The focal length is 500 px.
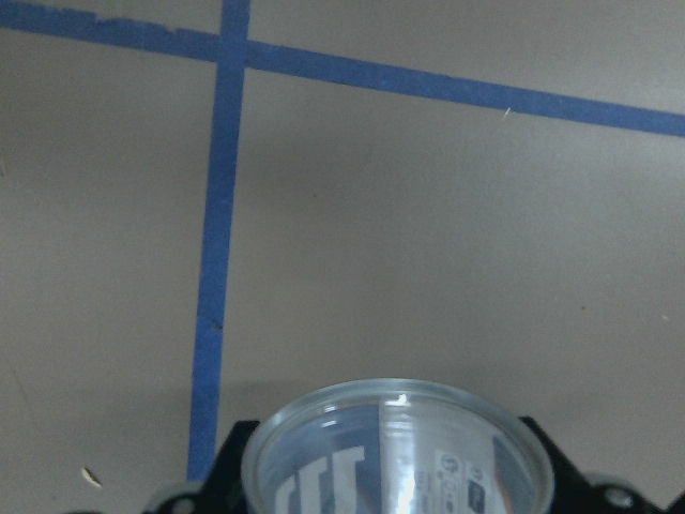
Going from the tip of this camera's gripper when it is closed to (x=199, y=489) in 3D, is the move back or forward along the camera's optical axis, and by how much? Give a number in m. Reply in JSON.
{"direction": "back", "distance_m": 0.046}

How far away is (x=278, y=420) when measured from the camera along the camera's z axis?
141 millimetres

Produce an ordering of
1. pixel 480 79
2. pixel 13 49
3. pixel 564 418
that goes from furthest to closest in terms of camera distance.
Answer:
pixel 564 418, pixel 480 79, pixel 13 49

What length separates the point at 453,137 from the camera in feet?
0.66

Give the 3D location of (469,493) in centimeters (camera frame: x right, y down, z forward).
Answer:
(3.6, 6.8, 14.3)

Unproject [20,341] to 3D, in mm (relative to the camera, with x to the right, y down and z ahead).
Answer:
(-115, 29, 176)

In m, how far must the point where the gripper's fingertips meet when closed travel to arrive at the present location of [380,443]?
0.01

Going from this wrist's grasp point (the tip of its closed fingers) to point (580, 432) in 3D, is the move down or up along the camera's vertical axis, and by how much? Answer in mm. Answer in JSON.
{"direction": "down", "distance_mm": 21}

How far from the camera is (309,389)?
0.647ft

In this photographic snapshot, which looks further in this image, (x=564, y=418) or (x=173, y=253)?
(x=564, y=418)

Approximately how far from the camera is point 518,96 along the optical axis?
204mm

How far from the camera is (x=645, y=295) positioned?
225 mm

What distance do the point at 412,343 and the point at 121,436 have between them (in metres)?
0.12

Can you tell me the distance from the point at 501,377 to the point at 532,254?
5.5cm

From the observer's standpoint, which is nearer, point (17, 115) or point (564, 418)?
point (17, 115)

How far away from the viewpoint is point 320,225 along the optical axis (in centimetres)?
19.3

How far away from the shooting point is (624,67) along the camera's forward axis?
213 millimetres

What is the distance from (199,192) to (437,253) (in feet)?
0.32

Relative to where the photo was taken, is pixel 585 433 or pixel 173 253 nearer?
pixel 173 253

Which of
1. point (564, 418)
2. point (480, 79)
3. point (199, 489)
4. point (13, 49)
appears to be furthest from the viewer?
point (564, 418)

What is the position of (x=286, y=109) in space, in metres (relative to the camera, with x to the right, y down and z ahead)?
(-0.022, -0.056, 0.187)

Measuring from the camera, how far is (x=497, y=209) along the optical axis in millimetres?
207

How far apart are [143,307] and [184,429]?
49 mm

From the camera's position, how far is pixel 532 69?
20.5cm

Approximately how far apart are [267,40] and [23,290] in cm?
12.5

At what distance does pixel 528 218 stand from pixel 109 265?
0.17m

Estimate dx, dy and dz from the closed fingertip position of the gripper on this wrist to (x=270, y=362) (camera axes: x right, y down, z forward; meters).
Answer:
(-0.041, -0.017, 0.033)
